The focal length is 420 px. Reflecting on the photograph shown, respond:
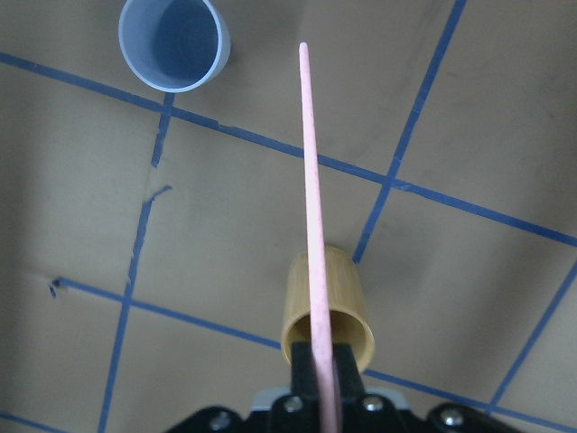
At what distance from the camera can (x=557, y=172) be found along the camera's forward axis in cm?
43.2

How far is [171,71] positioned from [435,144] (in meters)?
0.27

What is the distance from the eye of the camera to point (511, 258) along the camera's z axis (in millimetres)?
467

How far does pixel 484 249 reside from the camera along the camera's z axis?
46.6 cm

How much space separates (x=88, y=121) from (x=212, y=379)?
34.8 centimetres

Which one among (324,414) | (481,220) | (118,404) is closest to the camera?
(324,414)

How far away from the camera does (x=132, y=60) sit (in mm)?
324

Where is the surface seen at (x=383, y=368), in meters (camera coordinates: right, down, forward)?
(0.120, 0.192, 0.527)

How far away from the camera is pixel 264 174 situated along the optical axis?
451 millimetres

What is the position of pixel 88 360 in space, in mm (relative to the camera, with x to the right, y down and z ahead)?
(-262, 188, 549)

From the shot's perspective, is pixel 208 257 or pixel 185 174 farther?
pixel 208 257

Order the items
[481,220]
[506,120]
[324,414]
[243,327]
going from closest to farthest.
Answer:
[324,414], [506,120], [481,220], [243,327]

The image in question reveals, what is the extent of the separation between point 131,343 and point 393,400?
1.612 feet

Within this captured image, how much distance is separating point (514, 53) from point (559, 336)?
1.105 ft

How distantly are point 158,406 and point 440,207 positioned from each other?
448 mm

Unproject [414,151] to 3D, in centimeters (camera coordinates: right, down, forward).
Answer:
(13.1, -6.8, 43.3)

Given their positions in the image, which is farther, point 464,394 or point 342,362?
point 464,394

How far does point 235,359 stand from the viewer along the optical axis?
535mm

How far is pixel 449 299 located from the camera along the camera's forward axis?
48.9cm

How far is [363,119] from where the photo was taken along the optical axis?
16.75 inches

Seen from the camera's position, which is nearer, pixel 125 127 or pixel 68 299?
pixel 125 127

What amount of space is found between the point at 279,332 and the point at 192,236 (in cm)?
16.0

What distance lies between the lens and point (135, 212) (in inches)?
18.70
